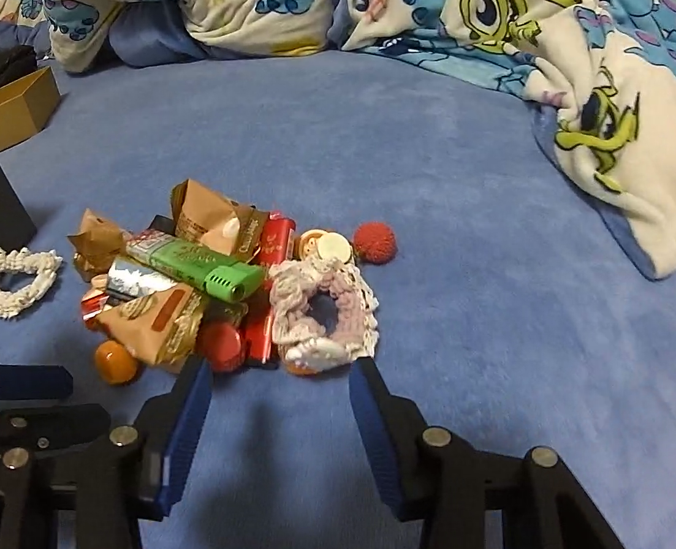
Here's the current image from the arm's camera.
distance camera the spot at pixel (509, 268)
Answer: 8.2 inches.
Please report the distance between the lens and the spot at pixel (480, 136).
Answer: The depth is 12.5 inches.
how far away is the spot at pixel (117, 38) from the camera in this shot
Answer: 20.6 inches from the camera.
Judging from the image, how far is the spot at pixel (320, 410) from the spot at pixel (117, 38)?
Answer: I'd say 29.4 inches.
Which is at a greater distance from the camera, the spot at pixel (346, 234) or the spot at pixel (437, 333)?
Answer: That's the spot at pixel (346, 234).
Which is farther out, the spot at pixel (354, 64) or the spot at pixel (320, 410)?
Answer: The spot at pixel (354, 64) is further.
How far is it from the spot at pixel (480, 136) over to the spot at pixel (509, 268)?
Answer: ~6.6 inches
